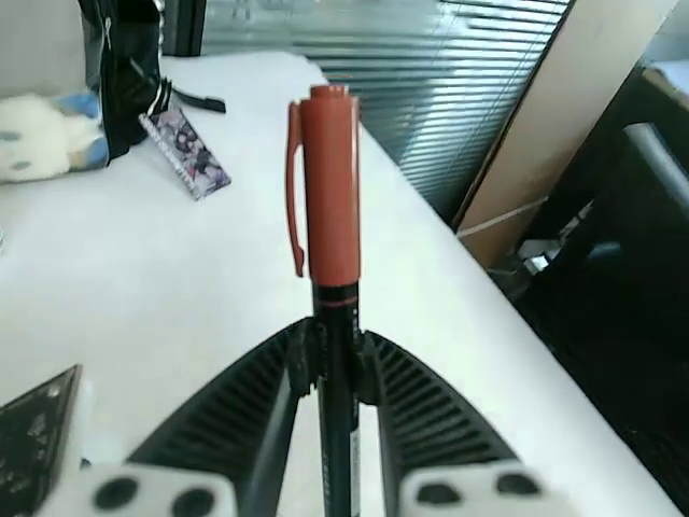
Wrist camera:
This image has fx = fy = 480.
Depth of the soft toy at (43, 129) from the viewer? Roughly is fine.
0.42 metres
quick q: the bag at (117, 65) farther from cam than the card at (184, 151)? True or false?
false
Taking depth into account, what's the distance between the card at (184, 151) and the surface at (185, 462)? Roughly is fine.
0.50 metres
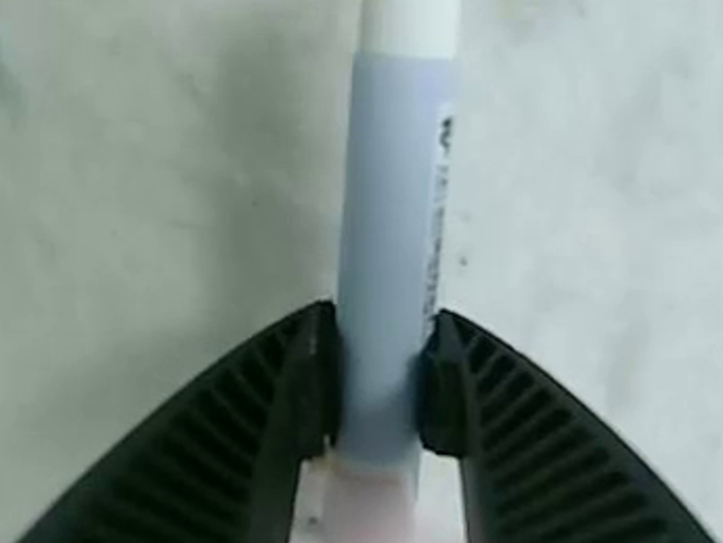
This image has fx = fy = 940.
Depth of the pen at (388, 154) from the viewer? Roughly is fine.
0.12 metres
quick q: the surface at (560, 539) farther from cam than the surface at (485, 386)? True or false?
false
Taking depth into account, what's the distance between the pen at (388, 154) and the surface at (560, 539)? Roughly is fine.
0.05 metres
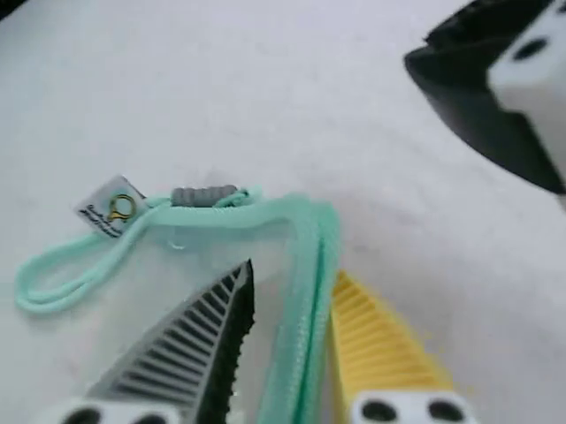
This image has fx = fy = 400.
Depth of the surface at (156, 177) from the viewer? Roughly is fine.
0.24 metres
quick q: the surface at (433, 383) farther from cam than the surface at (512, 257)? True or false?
false
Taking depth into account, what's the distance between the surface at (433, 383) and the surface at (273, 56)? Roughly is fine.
0.23 metres
